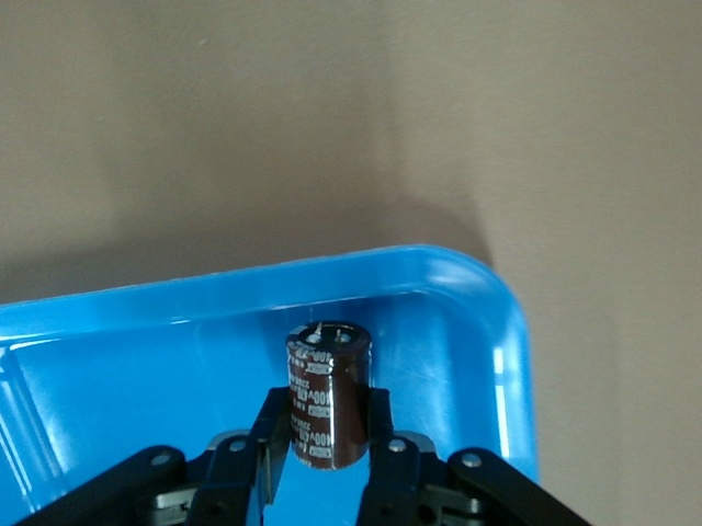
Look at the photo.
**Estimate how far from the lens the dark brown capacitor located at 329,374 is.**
13.5 centimeters from the camera.

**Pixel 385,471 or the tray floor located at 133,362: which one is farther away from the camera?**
The tray floor located at 133,362 is the farther one.

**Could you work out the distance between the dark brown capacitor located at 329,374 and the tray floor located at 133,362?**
~10.2 centimeters

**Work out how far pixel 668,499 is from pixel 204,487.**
Estimated: 19.9 centimeters.

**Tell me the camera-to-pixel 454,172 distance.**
It's about 15.5 centimeters away.

